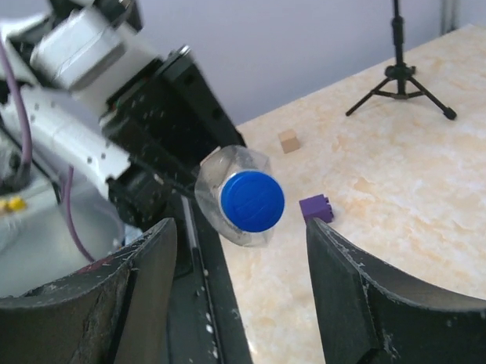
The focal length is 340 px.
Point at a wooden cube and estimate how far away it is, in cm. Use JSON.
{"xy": [288, 140], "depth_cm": 64.0}
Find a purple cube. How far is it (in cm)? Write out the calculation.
Position in the image: (317, 207)
Opposite edges: (303, 214), (330, 206)
Size in the image = sqrt((330 - 303)^2 + (214 - 206)^2) = 28 px
Physical size: about 4.1 cm
Distance = focal length * physical size / size in the image = 340 * 4.1 / 28 = 49.8 cm
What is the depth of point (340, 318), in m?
0.096
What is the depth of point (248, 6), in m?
0.695
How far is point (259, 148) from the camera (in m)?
0.695
